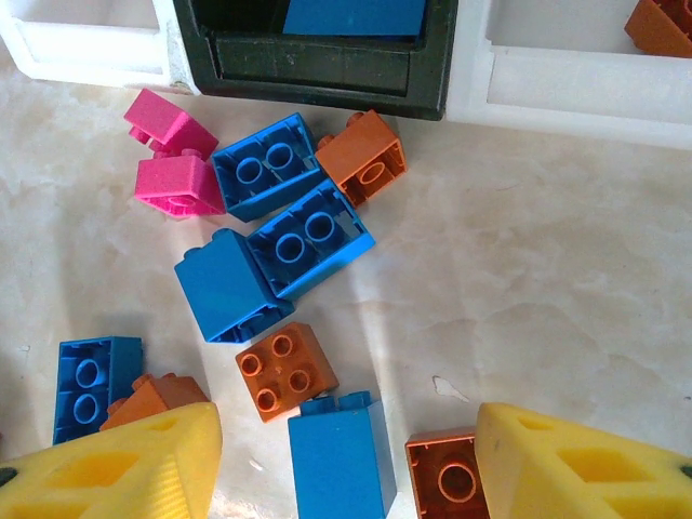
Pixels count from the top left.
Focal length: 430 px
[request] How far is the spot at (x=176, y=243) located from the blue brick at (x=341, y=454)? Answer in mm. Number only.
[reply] 140
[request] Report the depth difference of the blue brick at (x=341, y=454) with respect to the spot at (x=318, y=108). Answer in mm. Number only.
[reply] -66
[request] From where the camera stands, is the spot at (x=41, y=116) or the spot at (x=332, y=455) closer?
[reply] spot at (x=332, y=455)
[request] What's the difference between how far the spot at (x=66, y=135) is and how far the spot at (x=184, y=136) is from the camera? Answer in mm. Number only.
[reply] 53
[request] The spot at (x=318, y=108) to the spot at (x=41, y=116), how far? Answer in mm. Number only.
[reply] 191
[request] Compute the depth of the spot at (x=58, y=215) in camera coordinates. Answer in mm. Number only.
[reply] 252
